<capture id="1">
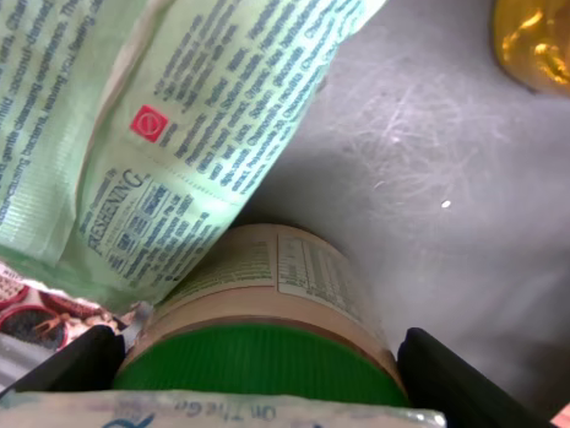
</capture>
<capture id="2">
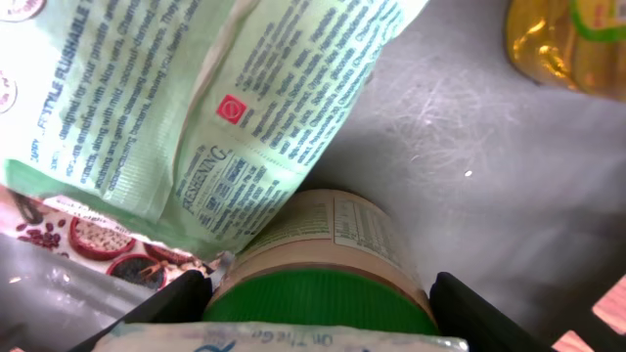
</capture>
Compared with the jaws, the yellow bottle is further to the right in the image.
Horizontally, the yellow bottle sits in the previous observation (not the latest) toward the right.
